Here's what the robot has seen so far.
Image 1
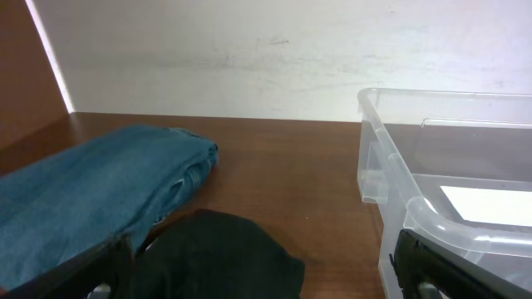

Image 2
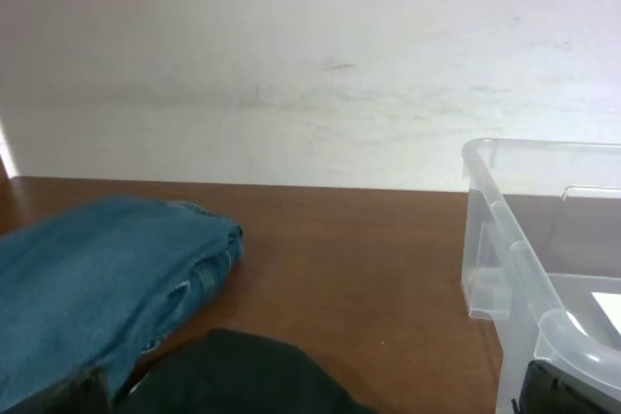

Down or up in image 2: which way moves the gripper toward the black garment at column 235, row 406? down
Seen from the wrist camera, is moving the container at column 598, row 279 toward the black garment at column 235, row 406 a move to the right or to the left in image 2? left
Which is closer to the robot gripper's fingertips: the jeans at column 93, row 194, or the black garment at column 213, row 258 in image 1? the black garment
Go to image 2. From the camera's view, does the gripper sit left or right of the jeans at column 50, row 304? right
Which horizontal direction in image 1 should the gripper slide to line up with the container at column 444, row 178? right
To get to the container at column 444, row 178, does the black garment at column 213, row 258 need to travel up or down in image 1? up
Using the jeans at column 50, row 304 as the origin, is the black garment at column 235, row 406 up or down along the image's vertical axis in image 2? down
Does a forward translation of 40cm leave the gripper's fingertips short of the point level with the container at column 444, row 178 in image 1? no
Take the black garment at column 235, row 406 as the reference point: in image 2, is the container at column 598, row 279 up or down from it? up
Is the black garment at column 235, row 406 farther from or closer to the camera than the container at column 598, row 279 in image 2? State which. closer
